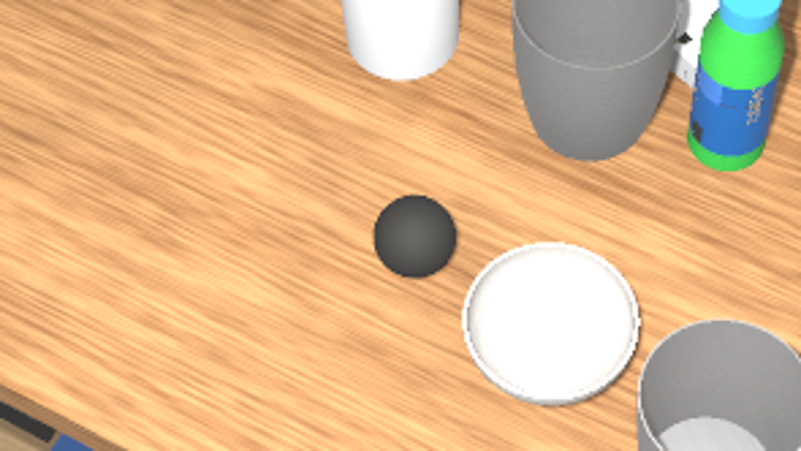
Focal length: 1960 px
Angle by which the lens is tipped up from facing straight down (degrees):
31
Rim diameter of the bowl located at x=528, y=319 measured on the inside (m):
0.083
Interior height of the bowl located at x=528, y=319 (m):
0.022
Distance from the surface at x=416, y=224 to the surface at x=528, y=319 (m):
0.075
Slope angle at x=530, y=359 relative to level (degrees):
0
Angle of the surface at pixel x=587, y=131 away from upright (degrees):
8
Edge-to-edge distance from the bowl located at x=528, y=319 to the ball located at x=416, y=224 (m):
0.021
